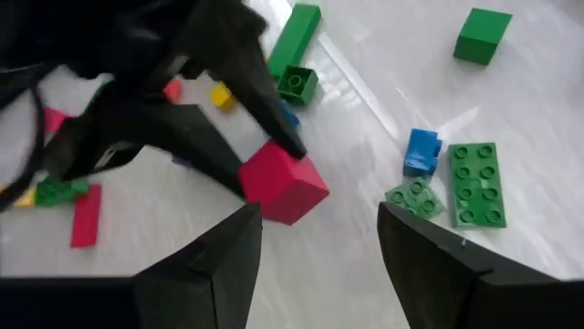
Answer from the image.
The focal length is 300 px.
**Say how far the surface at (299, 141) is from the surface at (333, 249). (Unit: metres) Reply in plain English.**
A straight line from the surface at (299, 141) to the surface at (333, 249) would be 0.145 meters long.

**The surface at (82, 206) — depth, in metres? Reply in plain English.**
The surface at (82, 206) lies at roughly 0.370 meters from the camera.

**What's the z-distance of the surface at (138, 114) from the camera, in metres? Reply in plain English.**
In this image, the depth of the surface at (138, 114) is roughly 0.149 meters.

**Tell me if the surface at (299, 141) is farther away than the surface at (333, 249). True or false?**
false

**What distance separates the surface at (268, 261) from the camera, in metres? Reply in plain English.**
The z-distance from the camera to the surface at (268, 261) is 0.283 meters.

